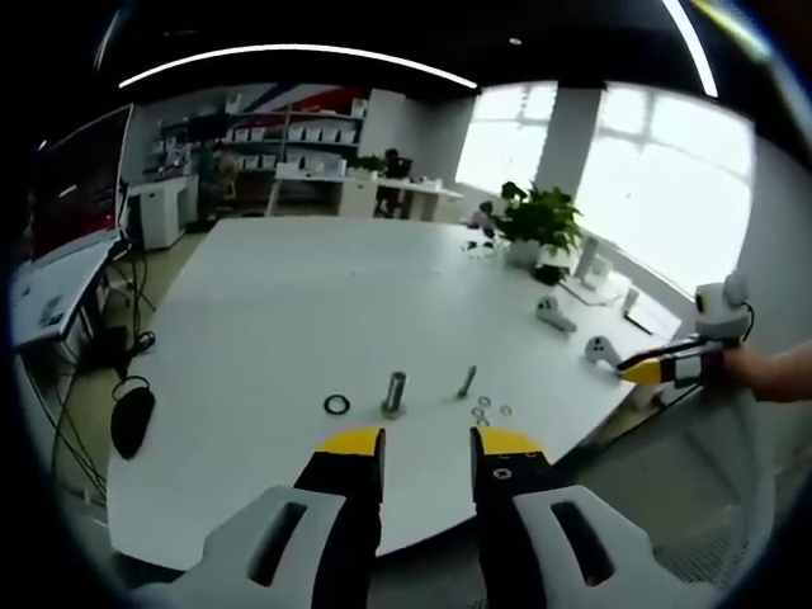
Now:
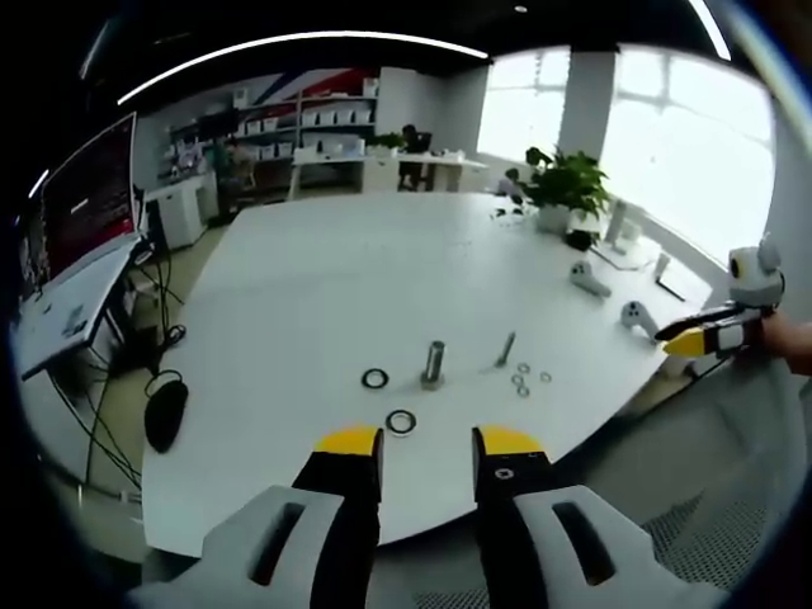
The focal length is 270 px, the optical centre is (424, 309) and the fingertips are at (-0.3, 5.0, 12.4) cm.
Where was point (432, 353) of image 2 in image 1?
[393, 383]
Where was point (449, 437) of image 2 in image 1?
[412, 463]
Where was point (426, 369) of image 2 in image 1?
[387, 399]
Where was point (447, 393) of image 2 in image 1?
[407, 423]
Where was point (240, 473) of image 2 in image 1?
[207, 488]
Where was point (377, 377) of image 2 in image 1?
[339, 403]
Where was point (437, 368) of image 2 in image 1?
[397, 398]
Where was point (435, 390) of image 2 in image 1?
[395, 419]
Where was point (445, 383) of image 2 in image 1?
[406, 413]
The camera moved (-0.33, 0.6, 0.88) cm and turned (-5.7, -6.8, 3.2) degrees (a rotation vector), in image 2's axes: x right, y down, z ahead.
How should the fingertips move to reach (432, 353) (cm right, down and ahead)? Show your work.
In image 1: (393, 383)
Lens distortion: small
With the camera's turn undone = (393, 383) rotated by (5.7, 6.8, -3.2) degrees = (429, 355)
Disparity in x = 429 - 432 = -3 px, too small to triangulate
Estimated depth ≈ 31.6 cm
Right of the camera = (x - centre x) * depth / focal length = (432 - 424) * 31.6 / 270 = 0.9 cm
Down from the camera = (y - centre y) * depth / focal length = (353 - 309) * 31.6 / 270 = 5.1 cm
From the fingertips = (right, down, depth) - fingertips = (0.9, 5.1, 31.6) - (-0.3, 5.0, 12.4) = (1.2, 0.1, 19.2) cm
If I closed now, would that point be between the fingertips? no
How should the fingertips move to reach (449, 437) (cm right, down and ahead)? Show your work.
In image 1: (412, 463)
Lens distortion: too large to triangulate
Estimated depth ≈ 28.6 cm
Right of the camera ≈ 2.9 cm
Down from the camera ≈ 14.7 cm
From the fingertips = (right, down, depth) - fingertips = (2.9, 14.7, 28.6) - (-0.3, 5.0, 12.4) = (3.2, 9.7, 16.2) cm
If I closed now, would that point be between the fingertips? no
